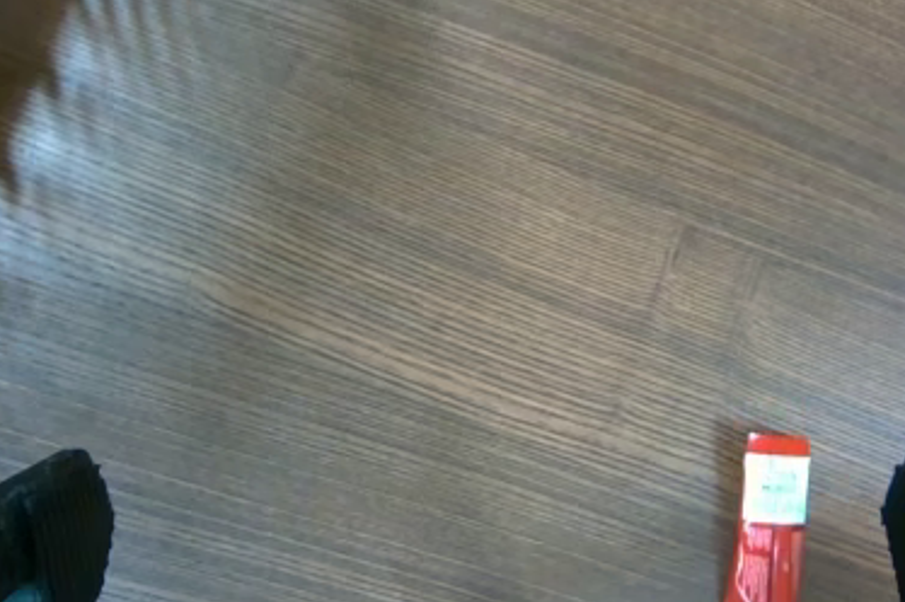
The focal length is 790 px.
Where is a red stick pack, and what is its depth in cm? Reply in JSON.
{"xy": [777, 455], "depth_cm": 30.8}
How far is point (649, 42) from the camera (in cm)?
32.6
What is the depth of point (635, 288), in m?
0.311
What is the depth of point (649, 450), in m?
0.303
